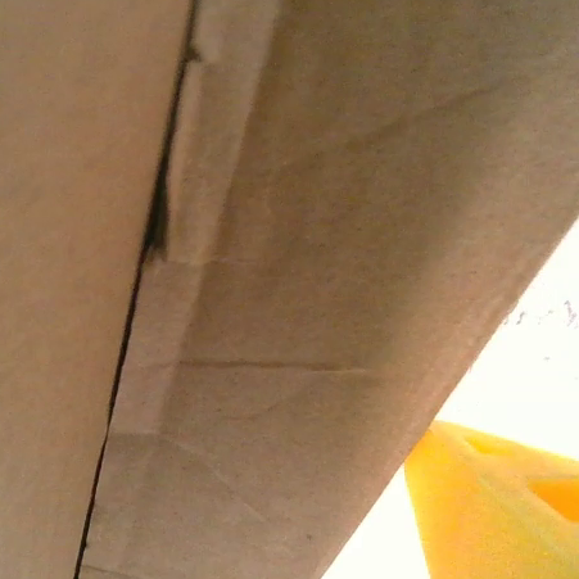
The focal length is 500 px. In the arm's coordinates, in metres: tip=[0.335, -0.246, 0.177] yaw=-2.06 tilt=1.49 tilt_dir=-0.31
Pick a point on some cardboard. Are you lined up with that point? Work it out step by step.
Cardboard: pixel (392, 146)
Spot straight below the gripper: (222, 443)
Offset right in the image ≈ 0.062 m
Offset up in the image ≈ 0.003 m
Image right, in the arm's axes = (cos(yaw), sin(yaw)) = (cos(-2.06), sin(-2.06)) = (-0.470, -0.883)
Image up, in the arm's axes = (-sin(yaw), cos(yaw)) = (0.883, -0.470)
Move = offset right * image right + offset up * image up = 0.062 * (-0.470, -0.883) + 0.003 * (0.883, -0.470) = (-0.026, -0.056) m
New position = tip + move = (0.335, -0.246) + (-0.026, -0.056) = (0.309, -0.302) m
Distance to move = sqrt((-0.026)^2 + (-0.056)^2) = 0.062 m
Lined up (within 0.02 m)? 0.062 >= 0.02, so no
